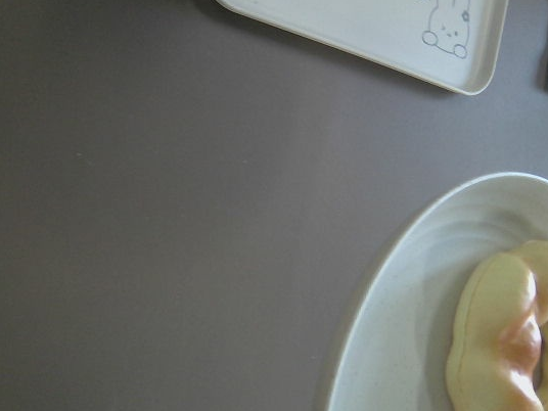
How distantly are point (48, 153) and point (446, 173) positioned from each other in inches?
14.09

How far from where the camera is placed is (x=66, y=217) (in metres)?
0.311

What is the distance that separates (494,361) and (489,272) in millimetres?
37

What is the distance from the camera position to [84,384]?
328 millimetres

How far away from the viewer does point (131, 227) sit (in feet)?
1.088

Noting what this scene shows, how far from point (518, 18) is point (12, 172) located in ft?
1.632

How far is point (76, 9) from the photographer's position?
299mm

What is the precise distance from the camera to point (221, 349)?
37.6 cm

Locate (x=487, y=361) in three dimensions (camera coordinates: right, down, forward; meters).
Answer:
(0.086, 0.063, 0.191)

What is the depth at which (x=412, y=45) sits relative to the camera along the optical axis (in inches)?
17.01

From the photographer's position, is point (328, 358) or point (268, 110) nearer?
point (328, 358)

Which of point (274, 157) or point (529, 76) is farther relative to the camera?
point (529, 76)

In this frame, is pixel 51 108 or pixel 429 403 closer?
pixel 429 403

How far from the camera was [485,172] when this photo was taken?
0.501 m

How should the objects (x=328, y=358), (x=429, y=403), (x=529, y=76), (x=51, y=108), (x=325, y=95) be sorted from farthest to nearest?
(x=529, y=76) → (x=325, y=95) → (x=51, y=108) → (x=429, y=403) → (x=328, y=358)

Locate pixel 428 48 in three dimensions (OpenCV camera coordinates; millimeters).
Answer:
(143, -145, 442)

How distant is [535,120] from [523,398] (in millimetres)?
431

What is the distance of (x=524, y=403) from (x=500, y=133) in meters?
0.382

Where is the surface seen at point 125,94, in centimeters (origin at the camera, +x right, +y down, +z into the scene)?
(-9.9, -7.4, 31.9)

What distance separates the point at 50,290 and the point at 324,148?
233mm

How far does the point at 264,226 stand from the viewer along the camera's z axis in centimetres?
38.2

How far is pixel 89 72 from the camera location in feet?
1.009

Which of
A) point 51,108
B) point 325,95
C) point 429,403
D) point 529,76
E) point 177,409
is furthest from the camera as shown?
point 529,76
